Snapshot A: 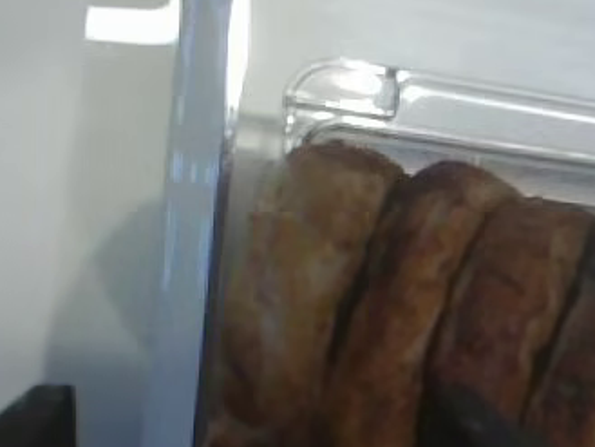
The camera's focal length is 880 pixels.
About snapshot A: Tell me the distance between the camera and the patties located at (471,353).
approximately 15.1 centimetres
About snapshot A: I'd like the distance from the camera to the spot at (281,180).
approximately 14.4 centimetres
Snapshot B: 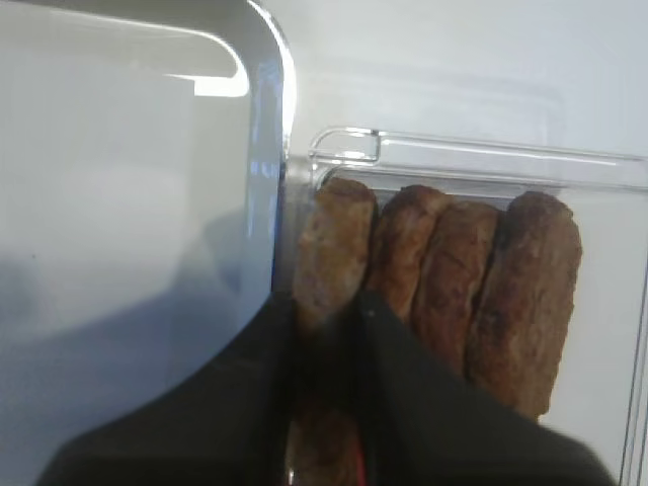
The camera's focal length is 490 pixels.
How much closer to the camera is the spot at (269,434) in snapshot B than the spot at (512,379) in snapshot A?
8.2 centimetres
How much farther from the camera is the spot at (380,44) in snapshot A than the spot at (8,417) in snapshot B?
4.2 centimetres
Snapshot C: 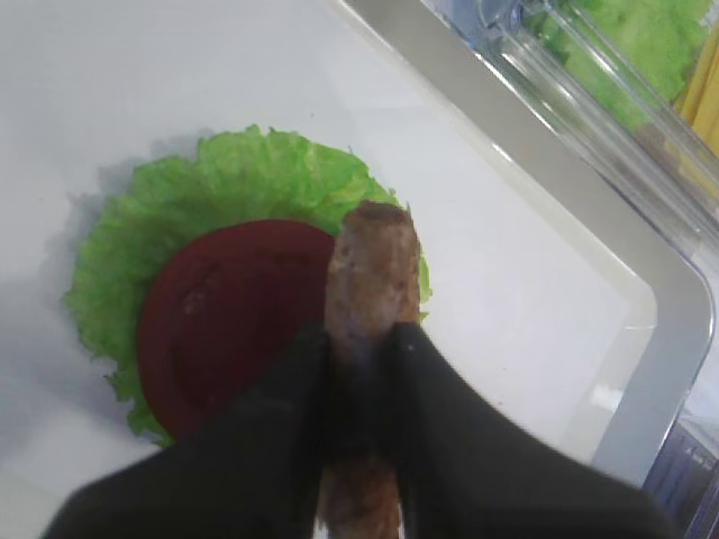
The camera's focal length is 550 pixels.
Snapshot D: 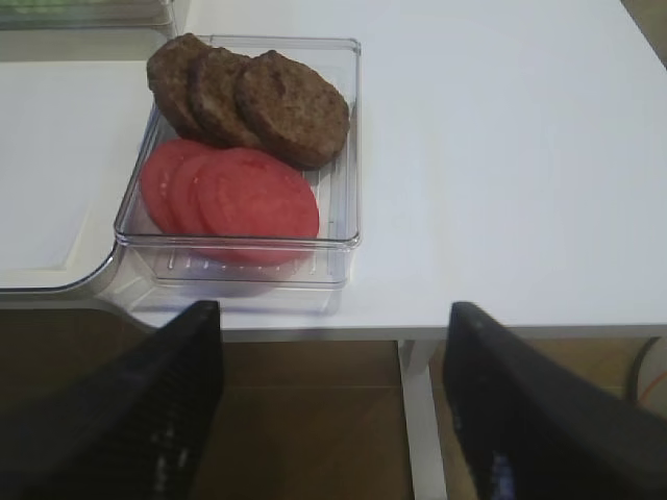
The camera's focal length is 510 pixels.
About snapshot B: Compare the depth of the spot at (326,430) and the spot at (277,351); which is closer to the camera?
the spot at (277,351)
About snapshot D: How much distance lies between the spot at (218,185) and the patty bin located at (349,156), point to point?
approximately 11.3 centimetres
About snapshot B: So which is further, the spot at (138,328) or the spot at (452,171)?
the spot at (452,171)
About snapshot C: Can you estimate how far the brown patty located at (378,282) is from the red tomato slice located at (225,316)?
approximately 7.5 centimetres
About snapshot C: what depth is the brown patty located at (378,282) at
approximately 11.6 centimetres
